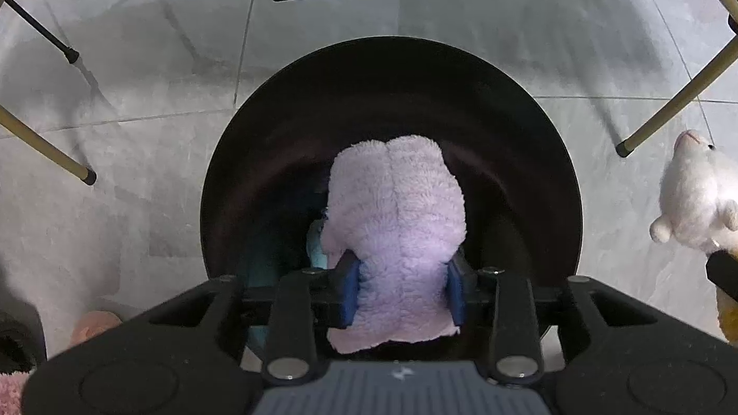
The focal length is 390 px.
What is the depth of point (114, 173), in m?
0.474
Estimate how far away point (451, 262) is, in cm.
12.7
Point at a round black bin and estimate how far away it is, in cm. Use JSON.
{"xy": [349, 93], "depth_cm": 26.8}
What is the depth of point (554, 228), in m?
0.227
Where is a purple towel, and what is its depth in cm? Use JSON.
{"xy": [395, 204], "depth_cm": 13.6}
